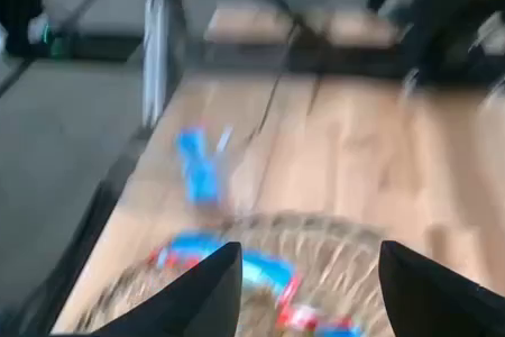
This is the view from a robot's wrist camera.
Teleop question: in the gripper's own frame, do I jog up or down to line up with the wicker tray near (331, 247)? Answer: Move the gripper down.
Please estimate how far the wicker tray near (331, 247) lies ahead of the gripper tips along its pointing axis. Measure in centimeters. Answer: Estimated 20.3 cm.
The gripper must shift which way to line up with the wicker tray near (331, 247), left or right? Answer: The answer is right.
